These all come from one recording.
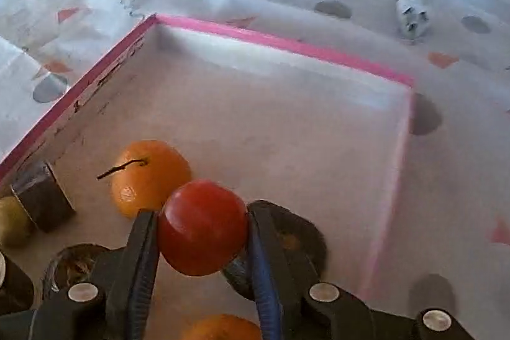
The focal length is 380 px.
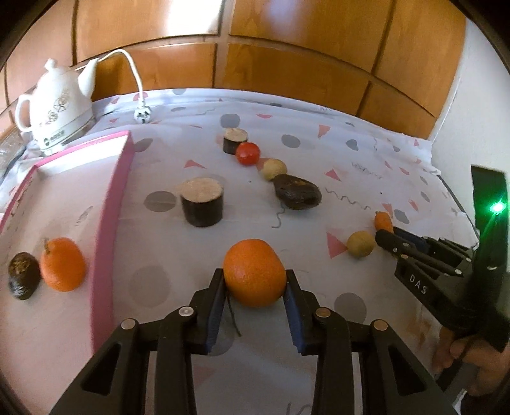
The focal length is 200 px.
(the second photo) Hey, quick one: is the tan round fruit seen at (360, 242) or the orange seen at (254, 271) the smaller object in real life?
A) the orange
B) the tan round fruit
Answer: B)
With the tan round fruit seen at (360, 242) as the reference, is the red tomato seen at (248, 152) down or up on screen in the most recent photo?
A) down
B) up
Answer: B)
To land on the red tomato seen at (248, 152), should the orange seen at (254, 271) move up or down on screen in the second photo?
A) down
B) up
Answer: B)
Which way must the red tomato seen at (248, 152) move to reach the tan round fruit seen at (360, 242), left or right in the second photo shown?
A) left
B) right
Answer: B)
